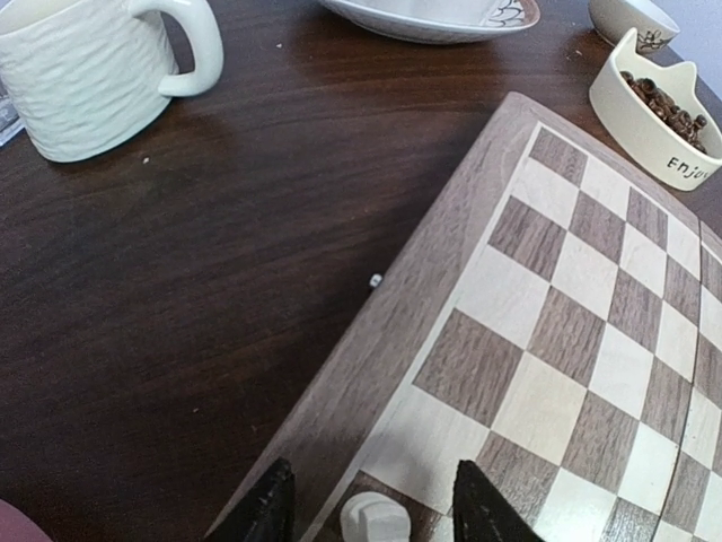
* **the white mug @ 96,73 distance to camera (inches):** 5.0
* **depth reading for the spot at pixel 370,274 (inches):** 6.1
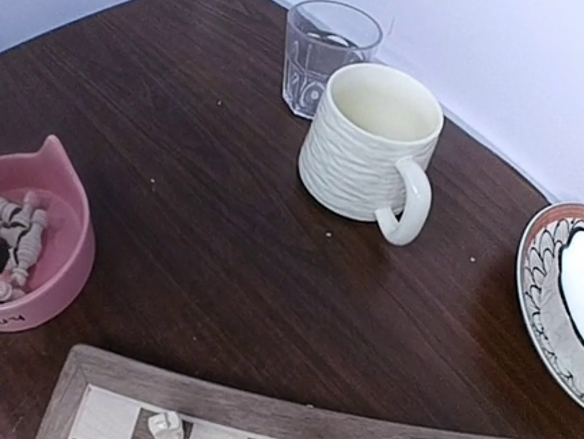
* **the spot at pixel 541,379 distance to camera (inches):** 12.0
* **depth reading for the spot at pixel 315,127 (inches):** 13.3
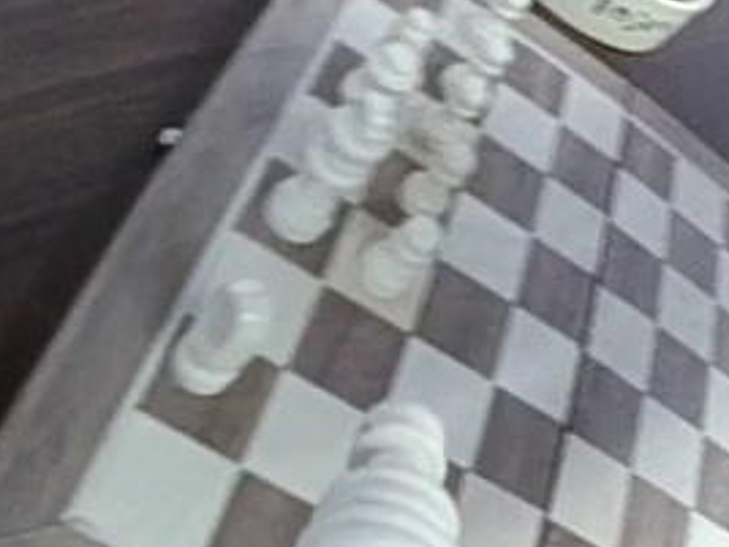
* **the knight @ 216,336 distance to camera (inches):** 8.1
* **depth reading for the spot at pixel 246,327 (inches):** 7.8
